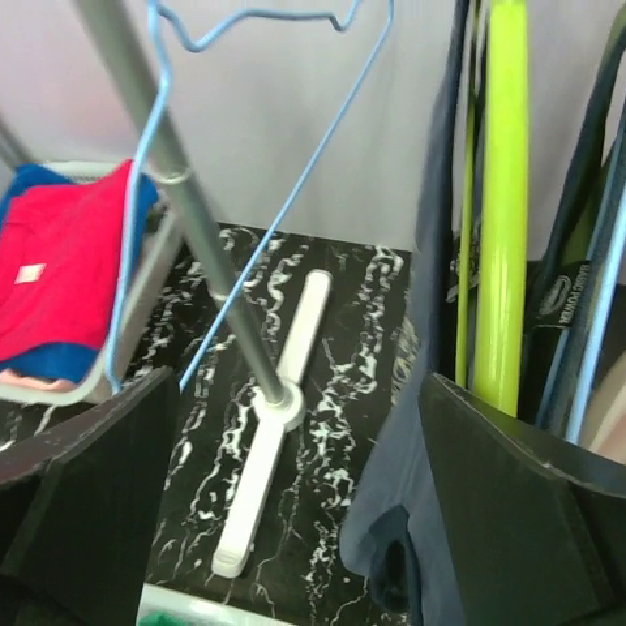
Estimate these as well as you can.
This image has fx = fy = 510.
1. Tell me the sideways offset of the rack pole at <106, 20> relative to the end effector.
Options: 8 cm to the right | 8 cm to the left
8 cm to the left
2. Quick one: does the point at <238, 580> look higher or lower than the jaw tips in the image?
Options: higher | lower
lower
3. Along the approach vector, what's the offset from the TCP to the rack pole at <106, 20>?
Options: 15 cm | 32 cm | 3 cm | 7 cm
15 cm
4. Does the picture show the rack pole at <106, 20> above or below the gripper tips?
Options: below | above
above
